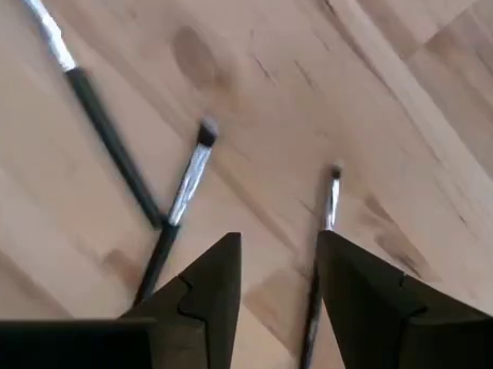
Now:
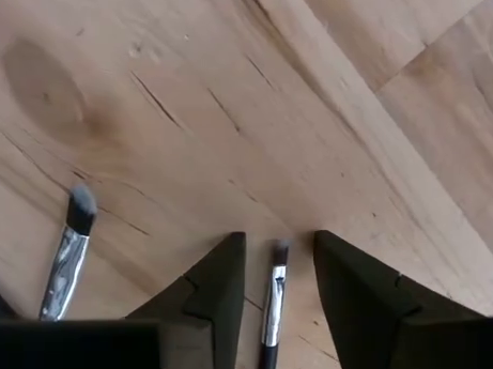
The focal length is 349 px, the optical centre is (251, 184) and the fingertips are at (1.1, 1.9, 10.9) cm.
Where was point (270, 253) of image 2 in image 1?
[330, 172]
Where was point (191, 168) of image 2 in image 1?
[279, 112]
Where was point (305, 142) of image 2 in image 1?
[356, 96]
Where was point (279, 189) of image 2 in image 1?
[337, 128]
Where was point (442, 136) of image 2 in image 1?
[453, 92]
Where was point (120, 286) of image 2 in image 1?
[223, 192]
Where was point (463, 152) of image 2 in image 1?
[470, 105]
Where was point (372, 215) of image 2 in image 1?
[402, 150]
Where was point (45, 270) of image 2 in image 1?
[178, 177]
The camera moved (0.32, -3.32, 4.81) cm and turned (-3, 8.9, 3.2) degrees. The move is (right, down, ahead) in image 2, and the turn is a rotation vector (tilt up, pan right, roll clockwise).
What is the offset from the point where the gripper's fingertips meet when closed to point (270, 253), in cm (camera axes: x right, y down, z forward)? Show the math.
Match in image 1: (330, 172)
Lens distortion: small
With the camera's turn undone = (330, 172) rotated by (3, -8.9, -3.2) degrees = (273, 151)
Parallax in y = 151 - 253 = -102 px
Pixels from centre = 151 - 184 = -33 px
Depth = (focal length · move down - pixels from centre · move ahead) / parallax = (349 · (-3.32) - (-33) · 4.81) / (-102) = (-1158.68 - (-158.73)) / (-102) = -999.95 / (-102) = 9.8 cm
Right of the camera = (x - centre x) · depth / focal length = (270 - 251) · 9.8 / 349 = 0.5 cm
Down from the camera = (y - centre y) · depth / focal length = (253 - 184) · 9.8 / 349 = 1.9 cm
From the fingertips = (right, down, depth) - fingertips = (0.5, 1.9, 9.8) - (1.1, 1.9, 10.9) = (-0.6, 0.0, -1.1) cm
Between the fingers? yes
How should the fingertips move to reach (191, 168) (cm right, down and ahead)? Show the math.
Match in image 1: (279, 112)
Lens distortion: small
With the camera's turn undone = (279, 112) rotated by (3, -8.9, -3.2) degrees = (220, 93)
Parallax in y = 93 - 168 = -75 px
Pixels from centre = 93 - 184 = -91 px
Depth = (focal length · move down - pixels from centre · move ahead) / parallax = (349 · (-3.32) - (-91) · 4.81) / (-75) = (-1158.68 - (-437.71)) / (-75) = -720.97 / (-75) = 9.6 cm
Right of the camera = (x - centre x) · depth / focal length = (191 - 251) · 9.6 / 349 = -1.7 cm
Down from the camera = (y - centre y) · depth / focal length = (168 - 184) · 9.6 / 349 = -0.4 cm
From the fingertips = (right, down, depth) - fingertips = (-1.7, -0.4, 9.6) - (1.1, 1.9, 10.9) = (-2.8, -2.3, -1.3) cm
Between the fingers? no
